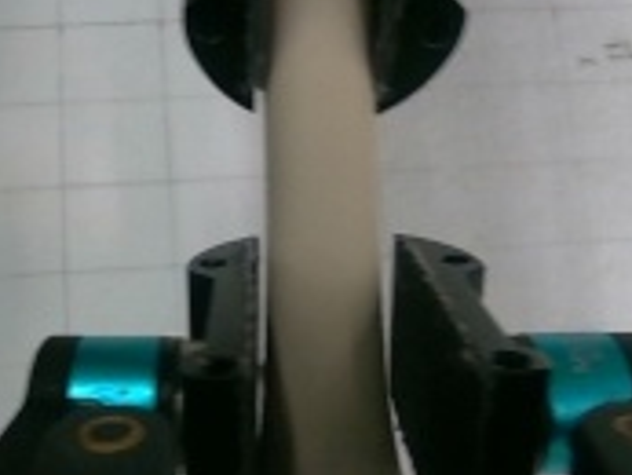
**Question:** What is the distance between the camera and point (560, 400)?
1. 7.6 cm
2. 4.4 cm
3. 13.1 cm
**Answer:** 1. 7.6 cm

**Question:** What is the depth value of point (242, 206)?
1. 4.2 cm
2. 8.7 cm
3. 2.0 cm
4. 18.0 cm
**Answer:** 4. 18.0 cm

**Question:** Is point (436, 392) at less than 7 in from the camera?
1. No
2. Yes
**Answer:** 2. Yes

